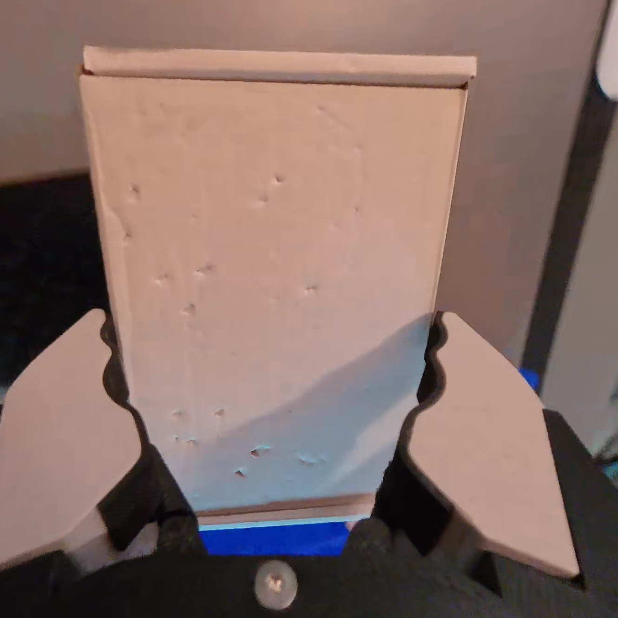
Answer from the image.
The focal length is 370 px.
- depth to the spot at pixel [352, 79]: 0.10 m
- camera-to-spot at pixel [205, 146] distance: 0.10 m
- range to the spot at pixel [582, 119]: 0.37 m
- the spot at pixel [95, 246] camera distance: 0.23 m
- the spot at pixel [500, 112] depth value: 0.34 m
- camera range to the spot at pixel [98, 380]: 0.08 m
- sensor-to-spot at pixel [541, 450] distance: 0.08 m
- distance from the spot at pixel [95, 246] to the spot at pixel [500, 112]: 0.33 m
